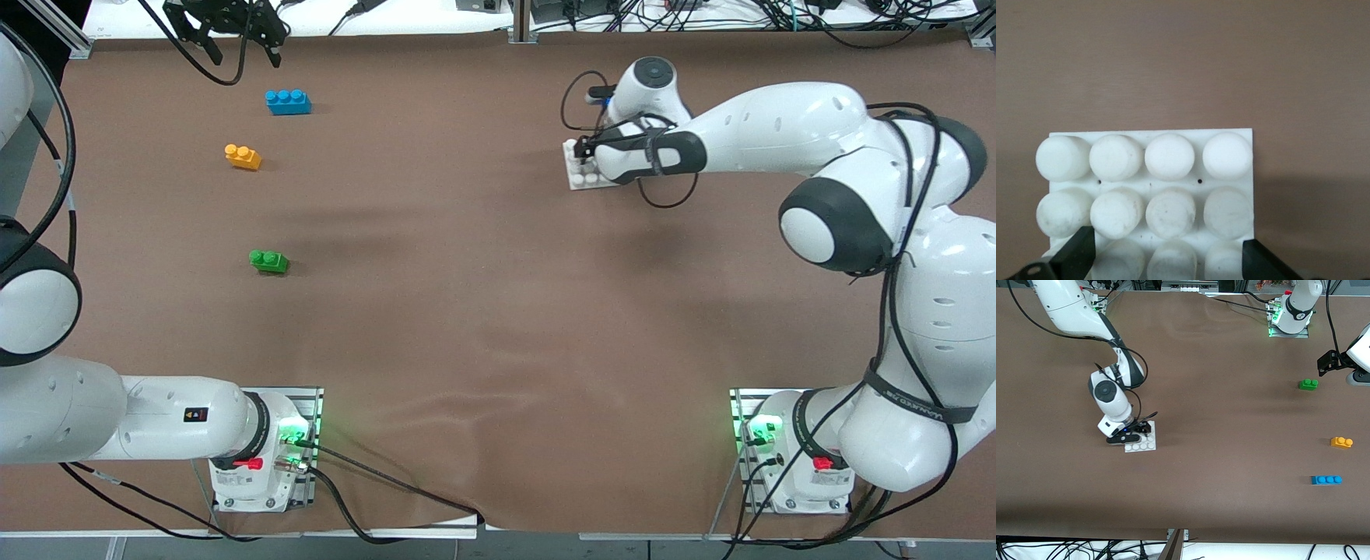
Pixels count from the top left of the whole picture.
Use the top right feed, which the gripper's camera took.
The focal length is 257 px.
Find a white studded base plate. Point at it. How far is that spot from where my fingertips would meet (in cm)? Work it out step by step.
Where the fingertips would meet: pixel (1174, 232), depth: about 16.4 cm
White studded base plate: pixel (1176, 179), depth: about 13.8 cm
Forward = object depth - fingertip depth = 13.8 - 16.4 = -2.6 cm
Right of the fingertips: about 0.3 cm
Down from the fingertips: about -3.8 cm
Total distance = sqrt(forward^2 + right^2 + down^2) = sqrt((-2.6)^2 + 0.3^2 + (-3.8)^2) = 4.6 cm
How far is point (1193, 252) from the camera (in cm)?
14.4
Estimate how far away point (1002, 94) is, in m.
0.172
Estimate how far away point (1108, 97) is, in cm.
16.5
